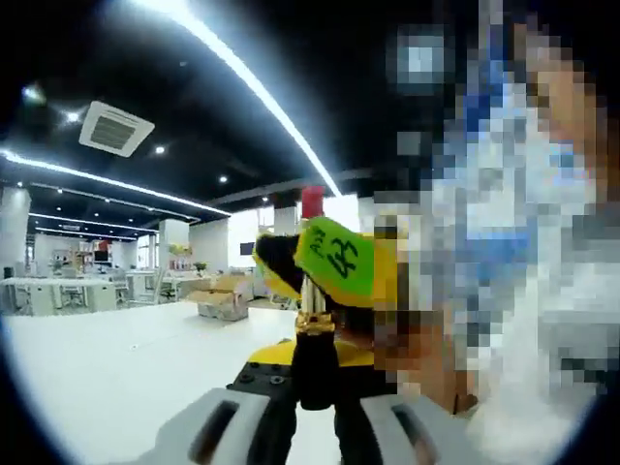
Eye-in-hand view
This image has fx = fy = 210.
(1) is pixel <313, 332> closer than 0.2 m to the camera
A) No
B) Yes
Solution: B
